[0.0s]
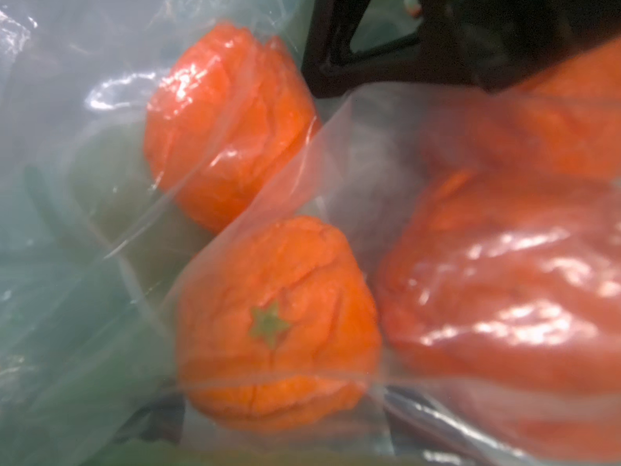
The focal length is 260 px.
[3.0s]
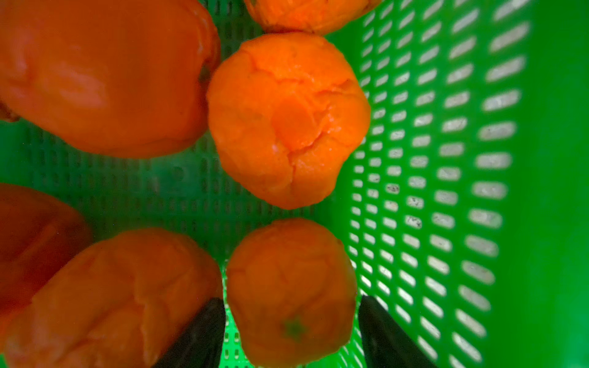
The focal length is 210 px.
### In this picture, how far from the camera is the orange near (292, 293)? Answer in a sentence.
Its depth is about 8.5 centimeters.

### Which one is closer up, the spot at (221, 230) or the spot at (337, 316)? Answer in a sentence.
It looks like the spot at (337, 316) is nearer.

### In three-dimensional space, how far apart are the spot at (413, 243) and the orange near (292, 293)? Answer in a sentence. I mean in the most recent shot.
That's roughly 5.5 centimeters.

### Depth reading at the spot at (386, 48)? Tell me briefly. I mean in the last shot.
Close to 9.9 centimeters.

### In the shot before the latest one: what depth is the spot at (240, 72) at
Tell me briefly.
8.7 centimeters.

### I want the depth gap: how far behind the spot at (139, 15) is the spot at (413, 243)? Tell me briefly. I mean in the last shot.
by 2.2 centimeters

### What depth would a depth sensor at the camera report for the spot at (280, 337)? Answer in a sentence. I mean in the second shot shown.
It's 8.5 centimeters away.

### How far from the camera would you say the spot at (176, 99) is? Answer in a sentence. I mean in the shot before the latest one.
It's 8.2 centimeters away.

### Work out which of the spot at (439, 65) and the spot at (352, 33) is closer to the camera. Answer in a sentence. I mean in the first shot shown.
It's the spot at (439, 65).

